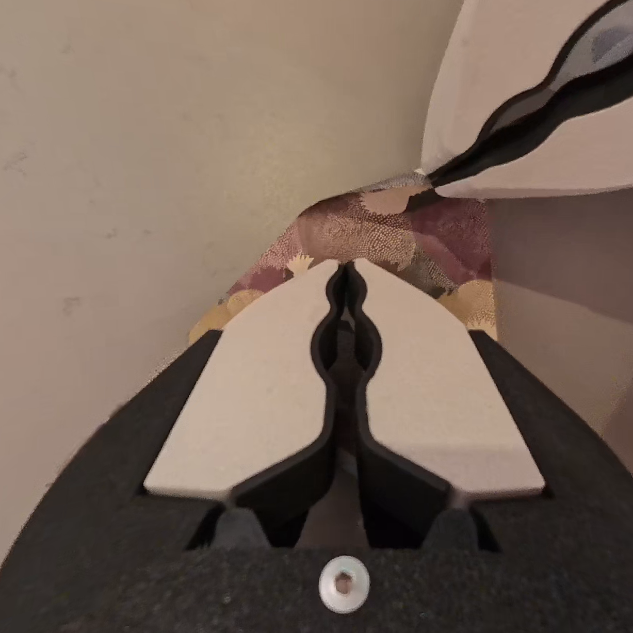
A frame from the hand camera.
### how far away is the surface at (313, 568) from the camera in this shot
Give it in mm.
52

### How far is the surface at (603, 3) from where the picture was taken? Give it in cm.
6.8

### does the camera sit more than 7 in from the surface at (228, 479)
no

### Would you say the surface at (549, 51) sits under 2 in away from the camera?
no

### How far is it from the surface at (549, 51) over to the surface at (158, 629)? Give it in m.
0.112

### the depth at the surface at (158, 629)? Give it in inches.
1.9

